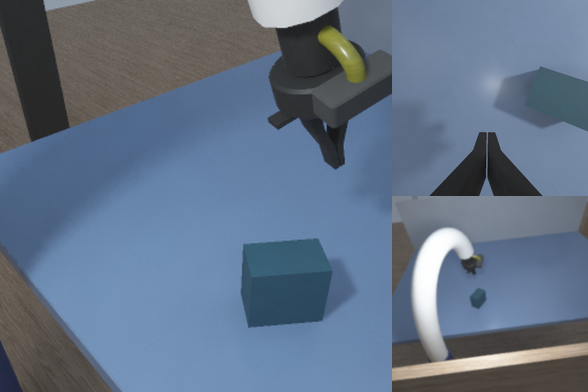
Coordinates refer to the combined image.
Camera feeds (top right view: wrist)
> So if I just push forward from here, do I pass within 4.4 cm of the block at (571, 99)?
No
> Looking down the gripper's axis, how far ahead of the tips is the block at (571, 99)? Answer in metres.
0.055 m
